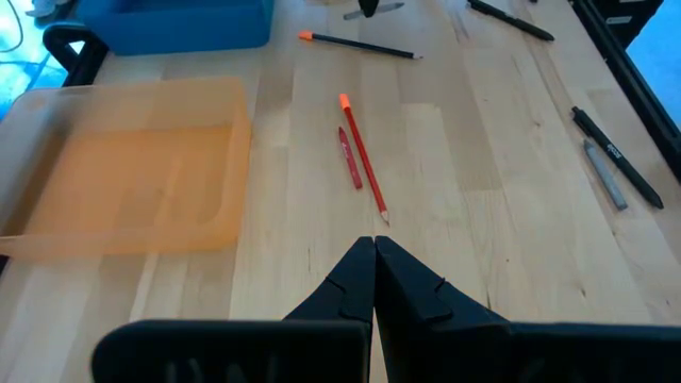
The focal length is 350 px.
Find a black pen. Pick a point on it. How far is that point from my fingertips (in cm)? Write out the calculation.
Where the fingertips would meet: at (375, 255), depth ≈ 11.0 cm
Black pen: at (582, 120), depth ≈ 40.6 cm
Ahead = object depth - fingertip depth = 40.6 - 11.0 = 29.6 cm
Right of the fingertips ≈ 27.5 cm
Down from the fingertips ≈ -10.8 cm
Distance = sqrt(ahead^2 + right^2 + down^2) = sqrt(29.6^2 + 27.5^2 + (-10.8)^2) = 41.8 cm
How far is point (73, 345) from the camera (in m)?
0.311
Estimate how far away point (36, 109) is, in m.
0.404
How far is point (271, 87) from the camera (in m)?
0.465
